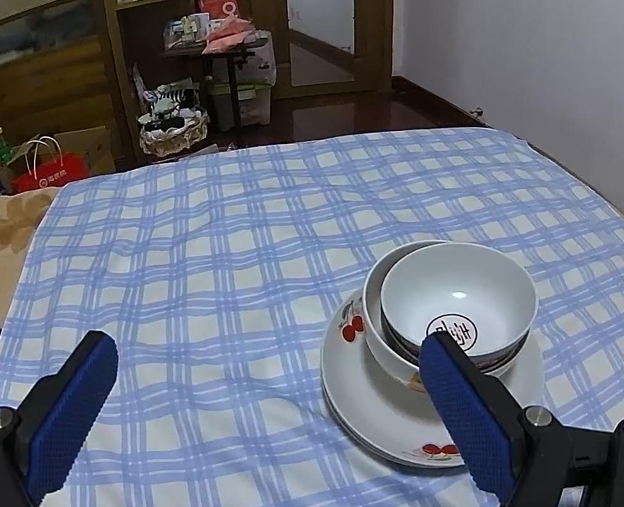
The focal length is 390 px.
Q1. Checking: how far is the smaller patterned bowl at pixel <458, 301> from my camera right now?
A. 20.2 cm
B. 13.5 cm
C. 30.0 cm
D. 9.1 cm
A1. C. 30.0 cm

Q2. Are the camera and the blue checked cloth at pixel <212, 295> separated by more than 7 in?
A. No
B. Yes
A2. B. Yes

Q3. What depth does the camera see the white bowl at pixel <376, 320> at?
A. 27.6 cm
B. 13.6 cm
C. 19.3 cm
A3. A. 27.6 cm

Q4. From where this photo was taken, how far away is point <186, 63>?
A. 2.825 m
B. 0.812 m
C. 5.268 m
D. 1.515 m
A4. D. 1.515 m

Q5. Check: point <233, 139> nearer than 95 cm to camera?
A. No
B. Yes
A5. A. No

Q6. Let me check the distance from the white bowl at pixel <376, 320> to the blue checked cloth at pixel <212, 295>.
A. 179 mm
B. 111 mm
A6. A. 179 mm

